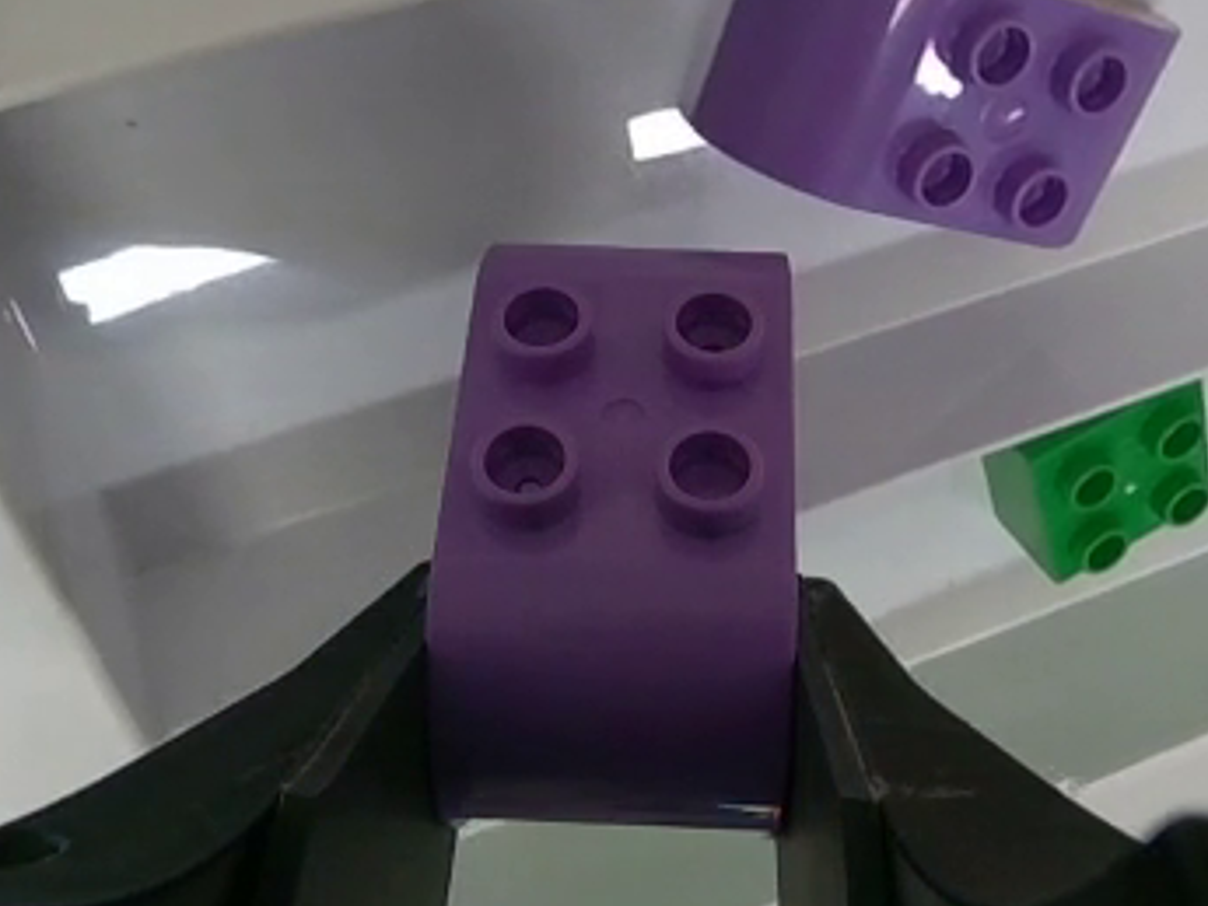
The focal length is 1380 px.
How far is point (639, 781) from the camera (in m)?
0.120
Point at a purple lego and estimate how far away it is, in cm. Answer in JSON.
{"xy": [611, 582], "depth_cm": 11.9}
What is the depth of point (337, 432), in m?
0.186
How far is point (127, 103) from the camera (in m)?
0.152
